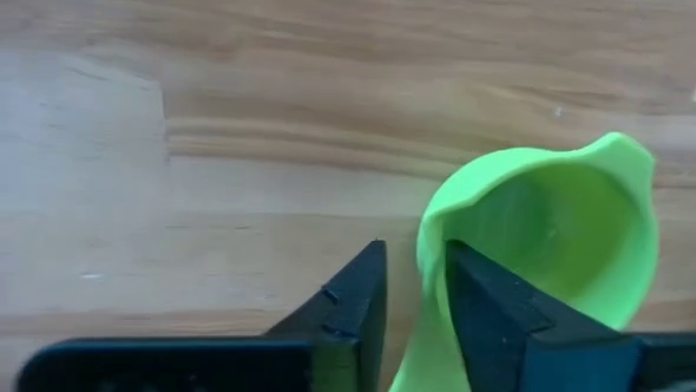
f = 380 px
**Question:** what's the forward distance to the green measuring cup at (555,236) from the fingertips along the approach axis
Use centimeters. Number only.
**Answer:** 1.8

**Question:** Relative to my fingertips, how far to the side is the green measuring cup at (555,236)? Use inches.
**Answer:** right: 1.8

